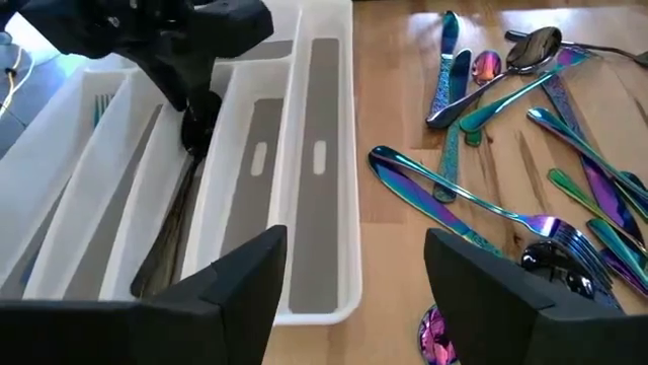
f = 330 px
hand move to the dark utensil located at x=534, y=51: right 22.1cm / up 7.3cm / forward 29.9cm
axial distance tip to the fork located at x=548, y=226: 11.5cm
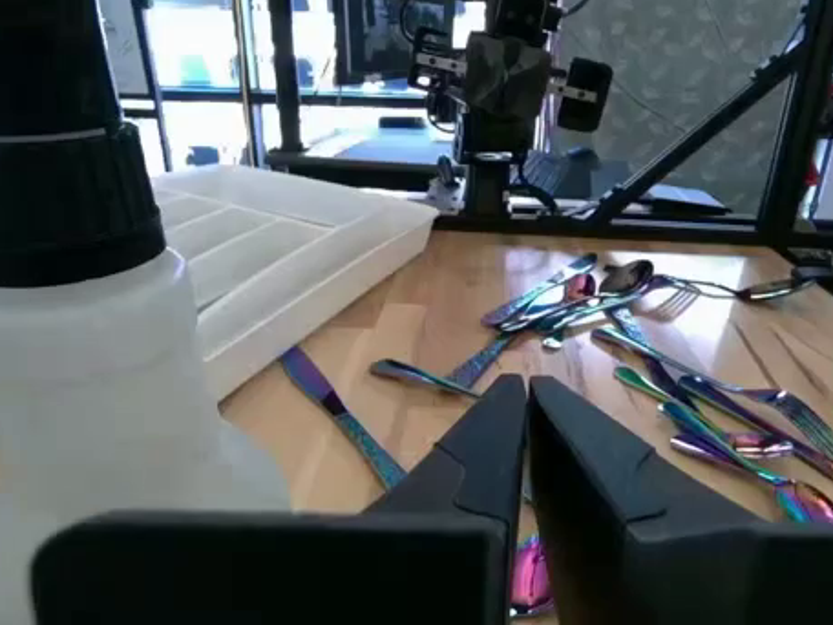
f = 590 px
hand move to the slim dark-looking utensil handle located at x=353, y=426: left 8.7cm / down 14.9cm / forward 23.3cm
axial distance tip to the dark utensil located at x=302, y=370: 30.0cm
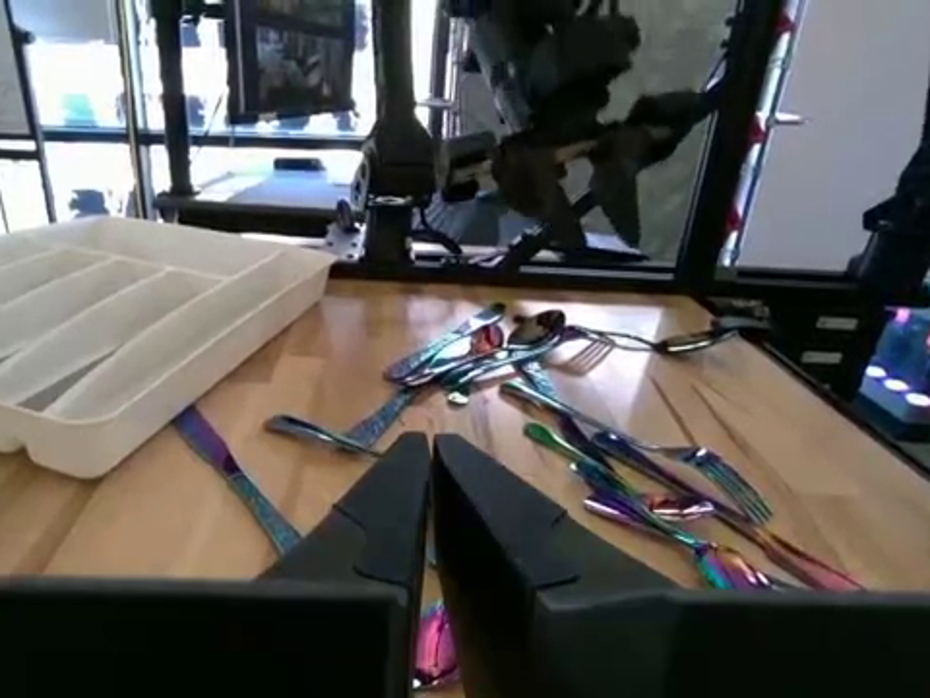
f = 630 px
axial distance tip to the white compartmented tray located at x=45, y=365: 30.9cm
